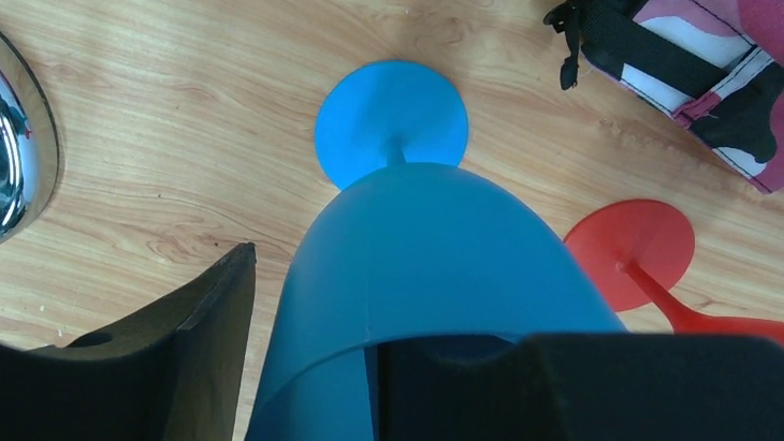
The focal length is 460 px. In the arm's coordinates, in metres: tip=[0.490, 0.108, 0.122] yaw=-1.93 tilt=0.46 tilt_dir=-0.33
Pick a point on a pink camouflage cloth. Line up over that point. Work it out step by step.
Pink camouflage cloth: at (671, 23)
Where the gripper would land: (315, 159)
Gap right in the picture ~ 0.144 m
Gap up in the picture ~ 0.067 m
Picture right, in the arm's axes = (cos(yaw), sin(yaw)) = (cos(-1.93), sin(-1.93)) = (-0.352, -0.936)
Picture up, in the arm's axes = (-sin(yaw), cos(yaw)) = (0.936, -0.352)
Move = gap right * picture right + gap up * picture up = 0.144 * (-0.352, -0.936) + 0.067 * (0.936, -0.352) = (0.012, -0.158) m
Target = tip + move = (0.490, 0.108) + (0.012, -0.158) = (0.502, -0.050) m
Length of the move = sqrt(0.012**2 + (-0.158)**2) = 0.158 m
Lined up before moving (within 0.02 m)? 0.158 >= 0.02, so no
